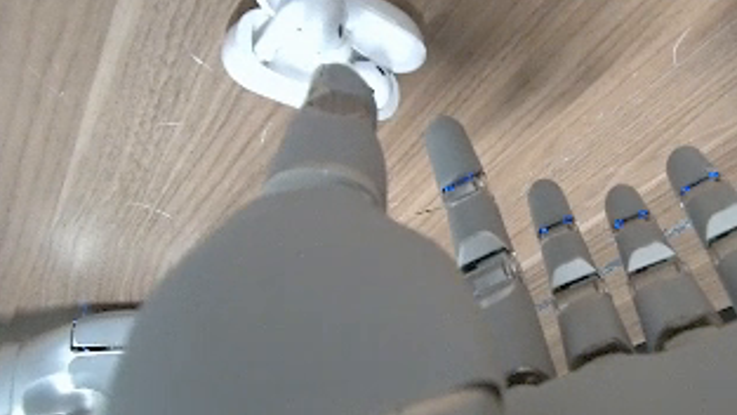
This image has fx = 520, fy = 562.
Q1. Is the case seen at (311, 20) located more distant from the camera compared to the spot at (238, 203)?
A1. no

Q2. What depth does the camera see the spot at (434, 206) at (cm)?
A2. 31.7

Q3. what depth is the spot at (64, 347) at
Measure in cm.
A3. 38.6

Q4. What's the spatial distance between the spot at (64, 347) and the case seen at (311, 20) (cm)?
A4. 29.6

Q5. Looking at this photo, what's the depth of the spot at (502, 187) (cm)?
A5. 30.3

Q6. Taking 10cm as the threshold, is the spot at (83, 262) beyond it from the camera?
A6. yes

